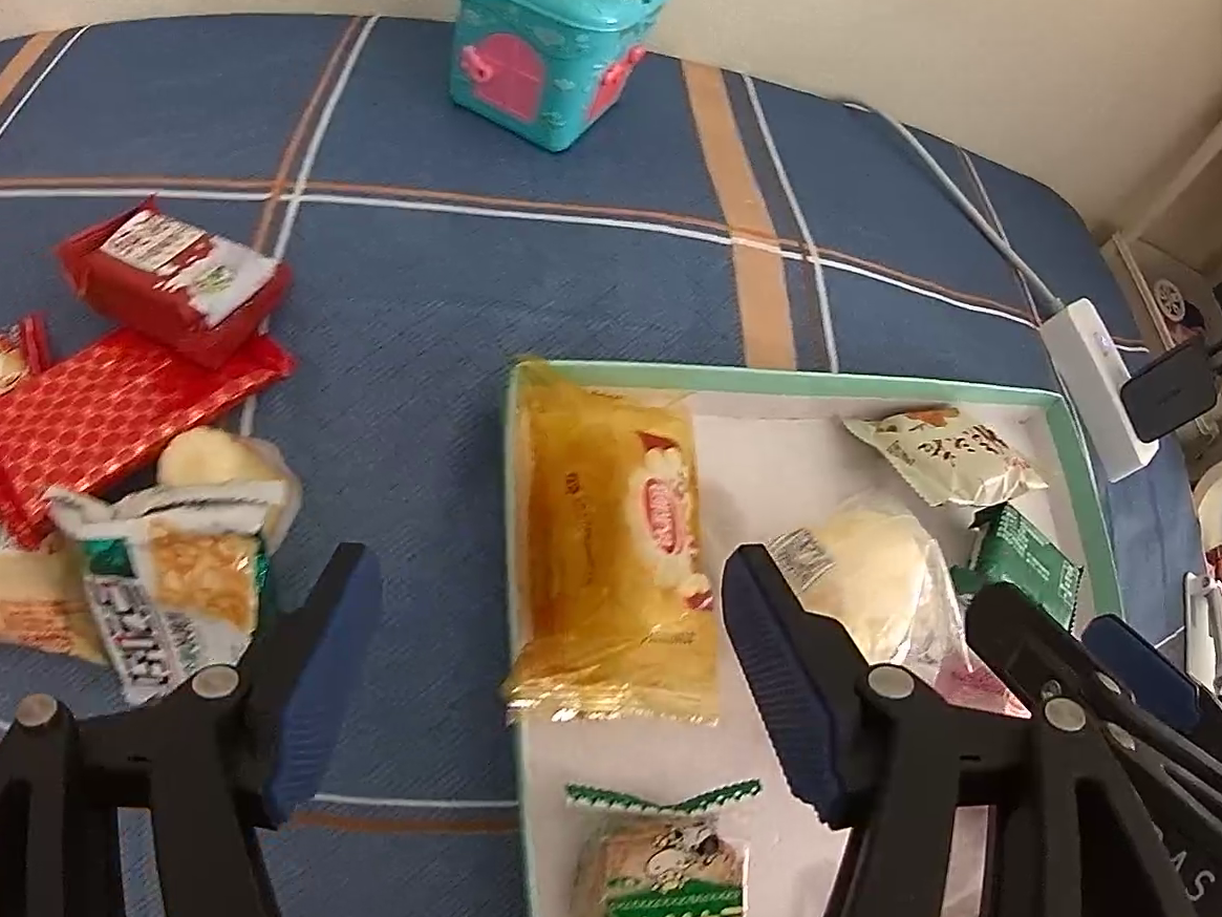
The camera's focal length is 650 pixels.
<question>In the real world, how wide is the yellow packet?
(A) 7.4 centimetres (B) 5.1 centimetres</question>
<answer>B</answer>
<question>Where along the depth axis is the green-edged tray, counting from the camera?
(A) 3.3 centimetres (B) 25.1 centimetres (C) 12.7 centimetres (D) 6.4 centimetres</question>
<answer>B</answer>
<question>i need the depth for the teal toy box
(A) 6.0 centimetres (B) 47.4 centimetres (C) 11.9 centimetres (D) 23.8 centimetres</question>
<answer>D</answer>
